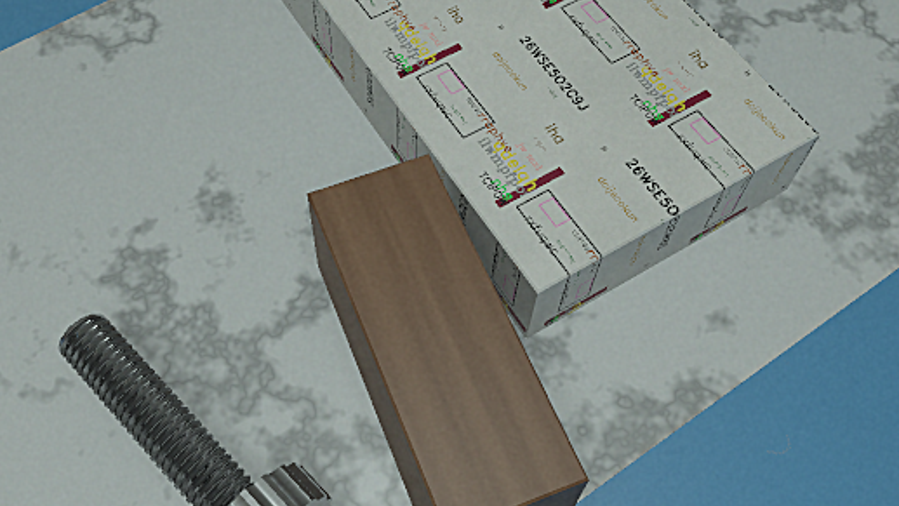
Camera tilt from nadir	29 degrees
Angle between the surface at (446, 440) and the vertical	90 degrees
